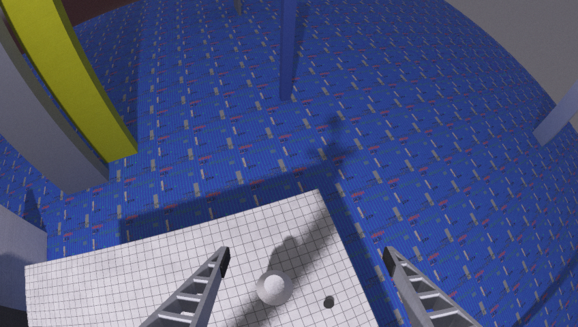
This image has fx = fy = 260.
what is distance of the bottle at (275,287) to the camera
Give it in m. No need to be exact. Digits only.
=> 0.4
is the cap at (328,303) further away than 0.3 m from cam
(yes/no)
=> Yes
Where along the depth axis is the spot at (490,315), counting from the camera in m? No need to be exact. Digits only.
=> 1.1
